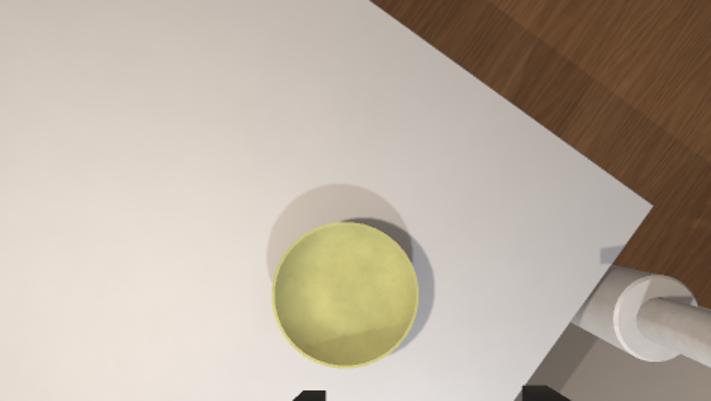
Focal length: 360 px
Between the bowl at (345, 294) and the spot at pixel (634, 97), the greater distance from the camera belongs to the spot at pixel (634, 97).
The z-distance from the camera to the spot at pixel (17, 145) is 409 mm.
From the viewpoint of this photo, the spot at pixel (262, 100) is 397 mm away.
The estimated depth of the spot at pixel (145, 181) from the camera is 399 mm.
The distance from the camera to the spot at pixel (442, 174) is 382 mm.
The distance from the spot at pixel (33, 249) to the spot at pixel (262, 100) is 286 mm.
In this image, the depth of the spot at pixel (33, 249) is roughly 402 mm.
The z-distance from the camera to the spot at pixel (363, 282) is 377 mm.
